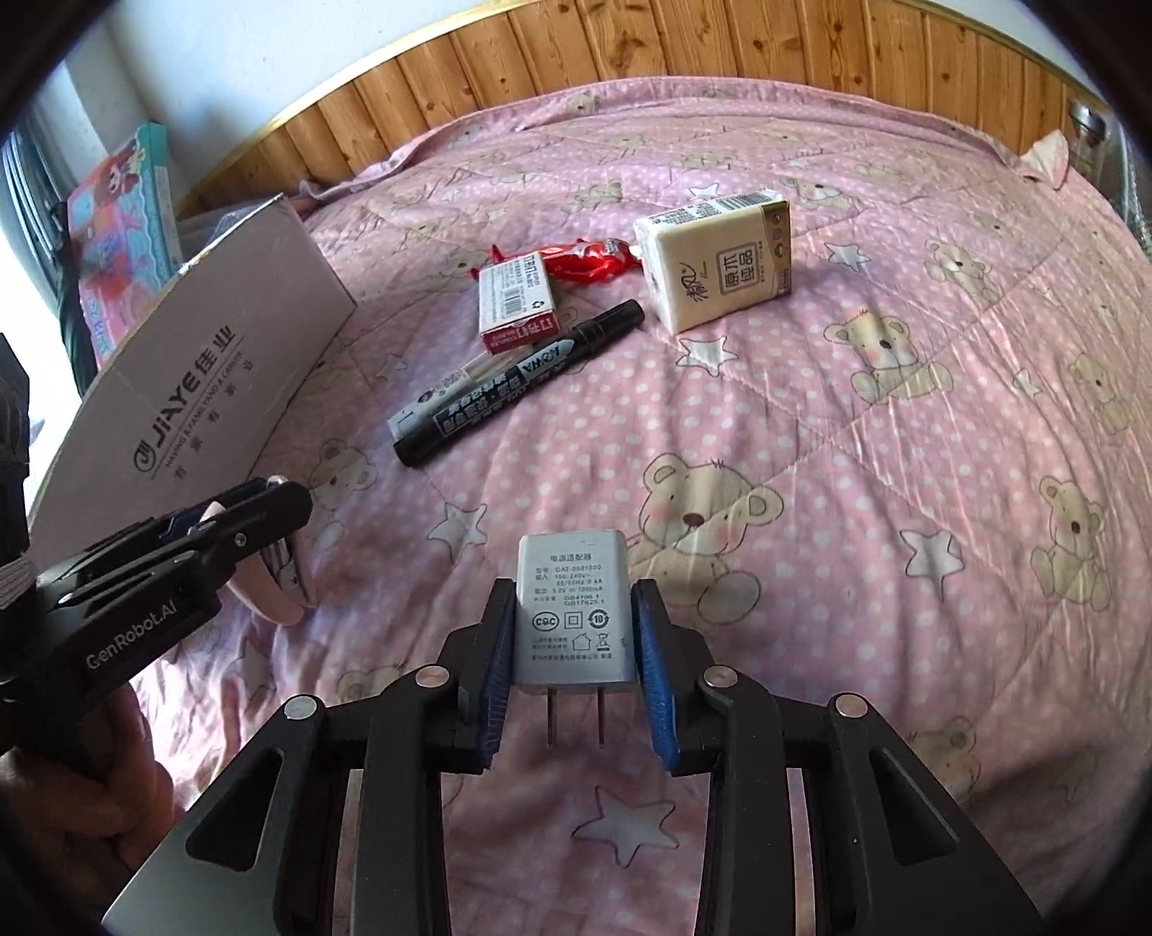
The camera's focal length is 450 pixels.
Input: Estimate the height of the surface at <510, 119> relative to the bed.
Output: about 35 mm
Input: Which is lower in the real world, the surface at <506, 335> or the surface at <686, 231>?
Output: the surface at <506, 335>
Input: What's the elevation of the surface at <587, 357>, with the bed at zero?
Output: about 0 mm
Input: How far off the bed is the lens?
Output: about 139 mm
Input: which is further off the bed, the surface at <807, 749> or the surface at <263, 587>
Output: the surface at <807, 749>
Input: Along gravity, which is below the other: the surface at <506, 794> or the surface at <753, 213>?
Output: the surface at <506, 794>
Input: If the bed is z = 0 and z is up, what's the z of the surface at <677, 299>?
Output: about 17 mm
